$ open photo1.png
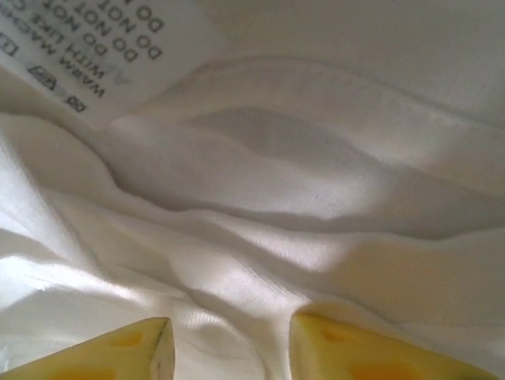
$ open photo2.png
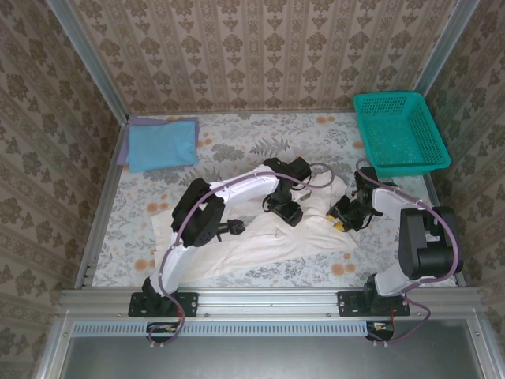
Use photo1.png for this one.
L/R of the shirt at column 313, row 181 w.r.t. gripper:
right
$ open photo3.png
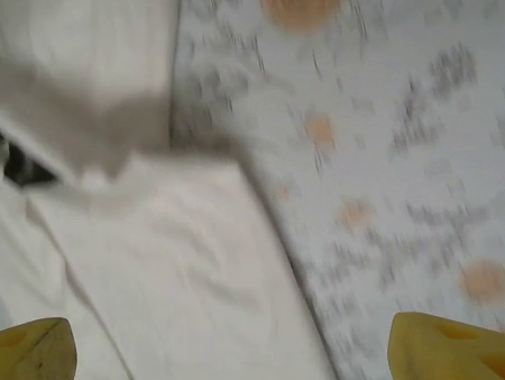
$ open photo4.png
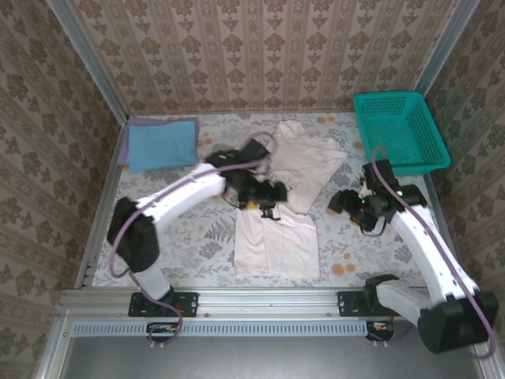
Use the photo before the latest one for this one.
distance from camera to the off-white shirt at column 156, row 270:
11.4 in
